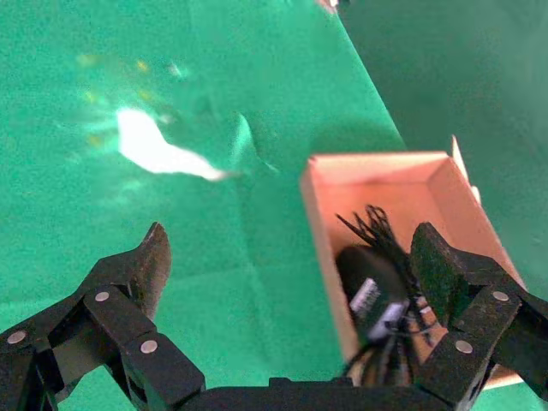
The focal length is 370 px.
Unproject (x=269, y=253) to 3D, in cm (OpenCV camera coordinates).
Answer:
(-0.5, 5.0, 38.7)

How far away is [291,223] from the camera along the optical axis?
1.356ft

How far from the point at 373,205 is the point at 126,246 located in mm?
280

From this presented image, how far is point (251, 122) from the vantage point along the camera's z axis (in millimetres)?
486

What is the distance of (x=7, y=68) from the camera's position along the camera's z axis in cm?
44.6

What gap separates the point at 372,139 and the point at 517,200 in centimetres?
105.9

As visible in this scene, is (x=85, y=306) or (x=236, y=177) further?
(x=236, y=177)

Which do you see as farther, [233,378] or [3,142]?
[3,142]

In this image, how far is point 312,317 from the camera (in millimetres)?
360

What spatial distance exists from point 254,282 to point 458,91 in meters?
1.439

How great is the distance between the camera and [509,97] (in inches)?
60.80

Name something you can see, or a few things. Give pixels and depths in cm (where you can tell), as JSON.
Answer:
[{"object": "mouse", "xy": [368, 282], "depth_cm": 33.5}, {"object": "cord", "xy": [390, 363]}, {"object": "box wall", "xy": [322, 248], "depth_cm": 38.0}]

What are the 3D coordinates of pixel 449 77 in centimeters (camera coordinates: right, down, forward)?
(67.3, -49.3, 145.3)

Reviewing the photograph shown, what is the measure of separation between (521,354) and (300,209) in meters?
0.333

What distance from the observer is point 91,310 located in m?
0.092

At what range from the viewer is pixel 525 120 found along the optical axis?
5.132 ft

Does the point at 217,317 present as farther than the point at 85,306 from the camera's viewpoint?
Yes

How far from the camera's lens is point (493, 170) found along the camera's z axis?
4.445 ft
